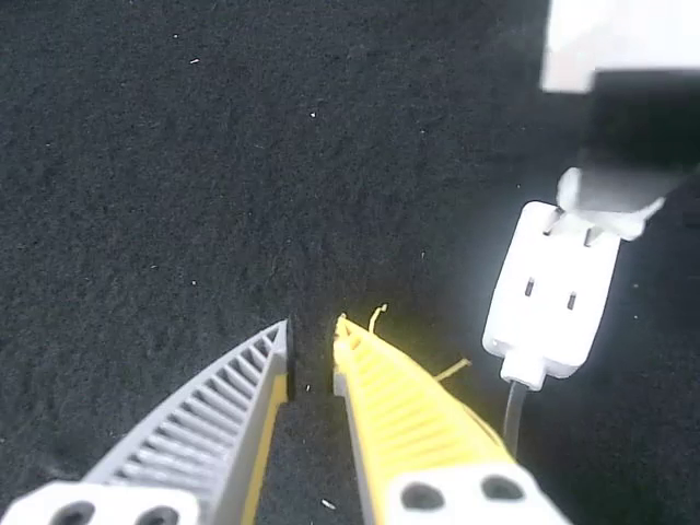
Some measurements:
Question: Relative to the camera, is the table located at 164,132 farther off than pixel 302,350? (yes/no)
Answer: yes

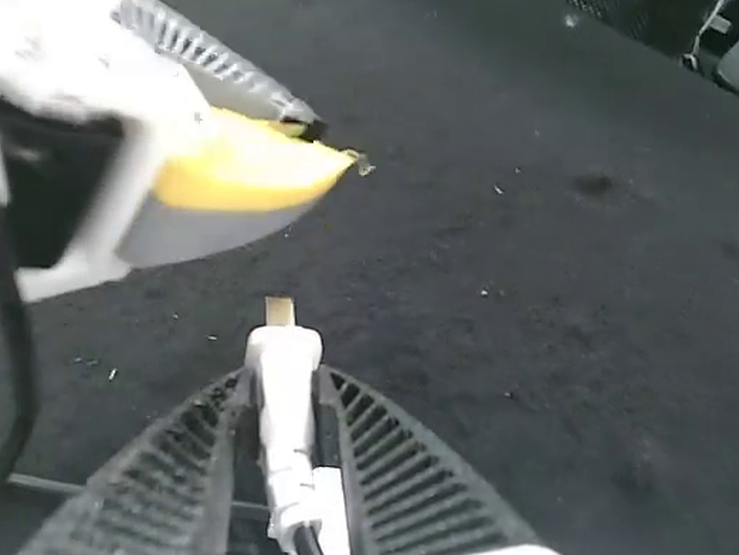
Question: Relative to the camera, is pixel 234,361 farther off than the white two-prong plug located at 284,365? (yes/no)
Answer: yes

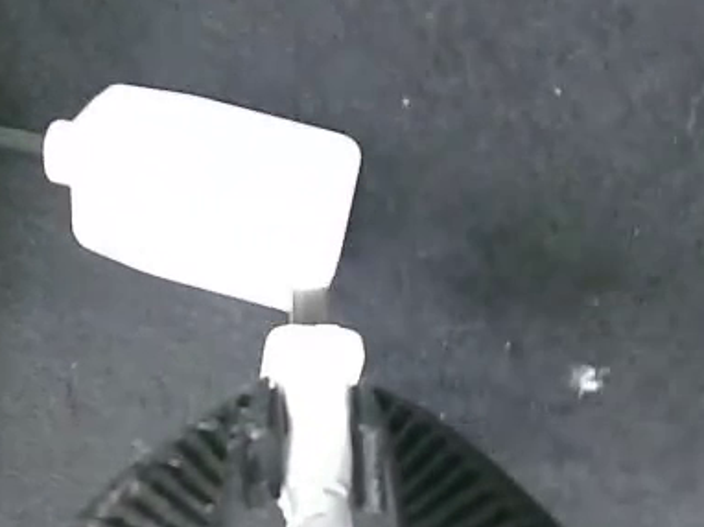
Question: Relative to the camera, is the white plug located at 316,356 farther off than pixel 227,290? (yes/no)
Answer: no

